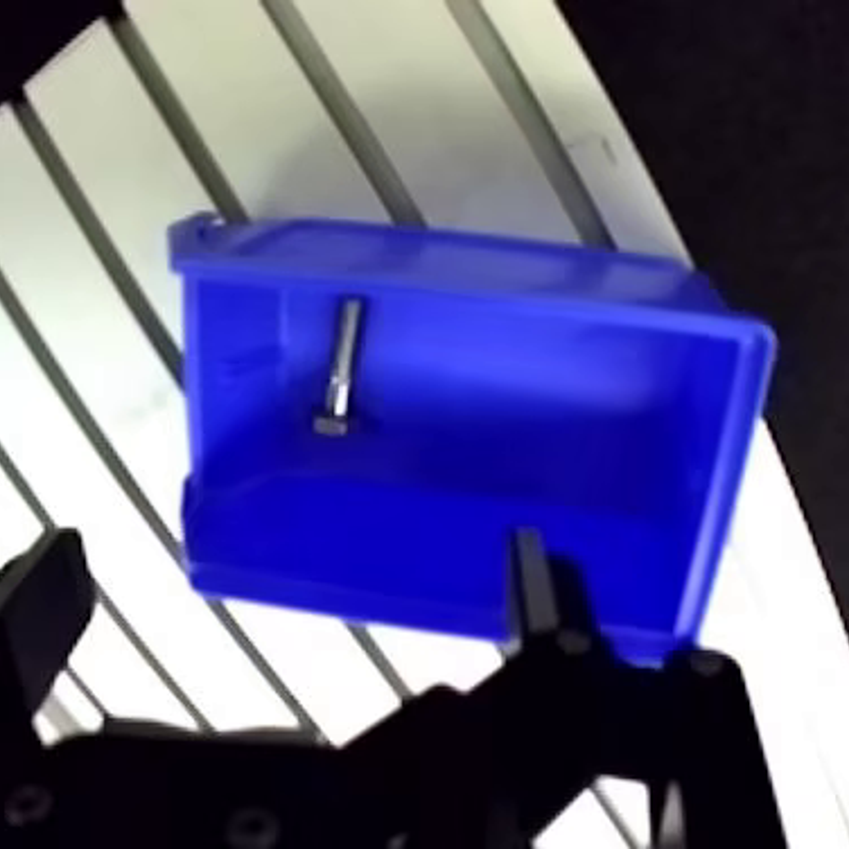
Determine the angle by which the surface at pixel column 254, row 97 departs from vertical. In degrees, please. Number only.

90

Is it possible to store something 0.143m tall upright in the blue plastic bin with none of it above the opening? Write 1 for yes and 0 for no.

0

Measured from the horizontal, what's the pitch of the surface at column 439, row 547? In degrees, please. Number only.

85

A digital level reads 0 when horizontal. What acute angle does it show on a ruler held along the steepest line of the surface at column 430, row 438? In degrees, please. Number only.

10

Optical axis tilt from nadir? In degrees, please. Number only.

25

